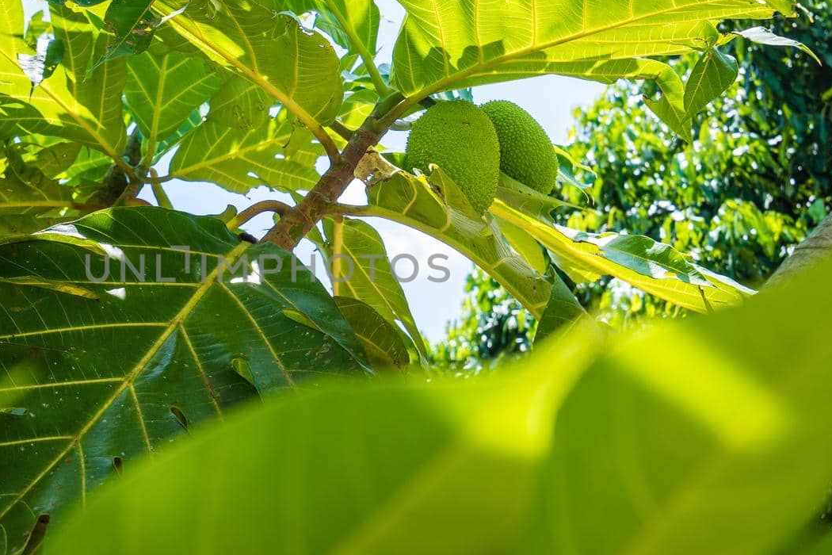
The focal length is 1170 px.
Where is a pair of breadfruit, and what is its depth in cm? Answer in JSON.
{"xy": [483, 148], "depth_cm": 157.9}
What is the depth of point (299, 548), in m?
0.511
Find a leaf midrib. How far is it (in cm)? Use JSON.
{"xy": [128, 377], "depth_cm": 135.0}
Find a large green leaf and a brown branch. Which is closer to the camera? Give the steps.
Large green leaf: at (67, 360), depth ≈ 134.3 cm
Brown branch: at (336, 176), depth ≈ 163.0 cm
Compare the depths: 134.3 < 163.0
Closer to the camera: large green leaf
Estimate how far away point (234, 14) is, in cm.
149.6
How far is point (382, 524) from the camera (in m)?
0.509
